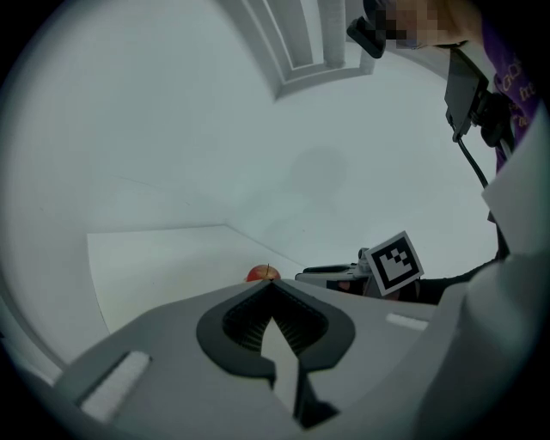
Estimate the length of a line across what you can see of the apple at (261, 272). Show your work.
True span ≈ 6.6 cm
Edges: (249, 273), (278, 271)
Span in pixels = √((278 − 249)² + (273 − 271)²) = 29 px
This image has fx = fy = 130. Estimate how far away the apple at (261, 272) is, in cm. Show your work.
Depth = focal length × true span / span in pixels = 130 × 6.6 / 29 = 29.6 cm
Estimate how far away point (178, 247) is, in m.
0.334
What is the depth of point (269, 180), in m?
0.648
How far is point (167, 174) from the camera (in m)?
0.327
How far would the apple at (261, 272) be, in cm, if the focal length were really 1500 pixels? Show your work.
Depth = focal length × true span / span in pixels = 1500 × 6.6 / 29 = 341.4 cm
